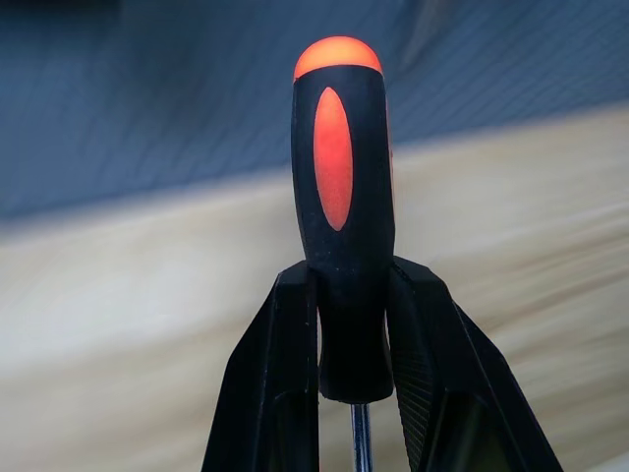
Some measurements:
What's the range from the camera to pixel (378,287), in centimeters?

9.0 centimeters

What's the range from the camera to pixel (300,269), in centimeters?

9.1 centimeters

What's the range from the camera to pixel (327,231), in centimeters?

8.9 centimeters

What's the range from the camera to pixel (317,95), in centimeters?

8.8 centimeters

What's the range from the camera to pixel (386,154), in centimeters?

9.1 centimeters

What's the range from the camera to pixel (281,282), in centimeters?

8.2 centimeters

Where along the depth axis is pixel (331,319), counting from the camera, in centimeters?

9.1 centimeters

